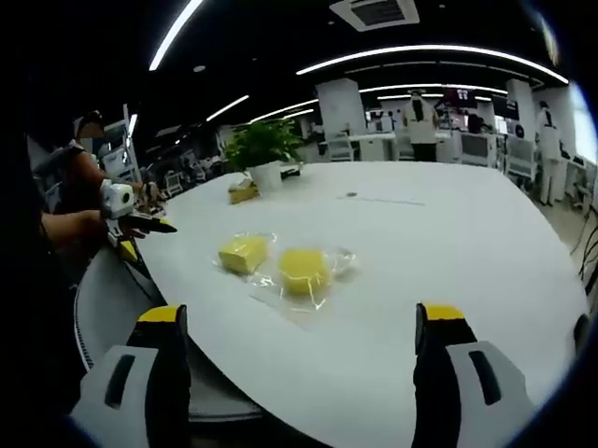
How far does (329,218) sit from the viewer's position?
20.32 inches

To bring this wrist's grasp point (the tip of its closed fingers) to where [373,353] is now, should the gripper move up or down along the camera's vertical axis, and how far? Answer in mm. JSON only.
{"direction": "down", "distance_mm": 96}

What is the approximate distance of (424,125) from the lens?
6.533 feet

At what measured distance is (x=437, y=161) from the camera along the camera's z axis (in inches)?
88.54

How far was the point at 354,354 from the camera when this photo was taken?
0.183m

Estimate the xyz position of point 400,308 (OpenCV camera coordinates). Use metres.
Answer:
(0.134, 0.118, 0.223)

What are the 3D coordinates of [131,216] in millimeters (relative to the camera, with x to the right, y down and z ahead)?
(-373, -11, 316)

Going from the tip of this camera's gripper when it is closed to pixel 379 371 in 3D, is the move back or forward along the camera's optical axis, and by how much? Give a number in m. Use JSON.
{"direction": "forward", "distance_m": 0.026}

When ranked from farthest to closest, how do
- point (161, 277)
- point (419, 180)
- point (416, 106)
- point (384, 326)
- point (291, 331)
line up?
point (416, 106)
point (419, 180)
point (161, 277)
point (291, 331)
point (384, 326)

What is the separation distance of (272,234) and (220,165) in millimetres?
5351

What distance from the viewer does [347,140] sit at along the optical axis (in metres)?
3.190

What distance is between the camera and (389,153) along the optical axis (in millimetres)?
2919

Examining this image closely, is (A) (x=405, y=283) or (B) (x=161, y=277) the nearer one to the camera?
(A) (x=405, y=283)

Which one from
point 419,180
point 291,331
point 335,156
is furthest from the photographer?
point 335,156

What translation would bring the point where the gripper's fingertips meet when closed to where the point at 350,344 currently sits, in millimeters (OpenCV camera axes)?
(48, 92, 69)

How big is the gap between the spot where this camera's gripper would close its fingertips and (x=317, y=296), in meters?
0.168

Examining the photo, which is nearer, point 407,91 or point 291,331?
point 291,331

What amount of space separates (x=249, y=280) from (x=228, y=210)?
0.498m

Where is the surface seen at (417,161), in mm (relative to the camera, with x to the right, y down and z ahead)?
(1642, -846, 2351)

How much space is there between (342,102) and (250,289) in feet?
19.049

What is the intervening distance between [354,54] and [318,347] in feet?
14.269

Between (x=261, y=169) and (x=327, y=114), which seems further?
(x=327, y=114)

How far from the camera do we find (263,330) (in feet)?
0.787

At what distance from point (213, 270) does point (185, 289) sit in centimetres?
8.0

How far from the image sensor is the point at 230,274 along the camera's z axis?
0.374 meters

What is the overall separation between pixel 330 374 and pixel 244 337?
0.130 meters

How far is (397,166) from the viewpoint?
0.886 meters
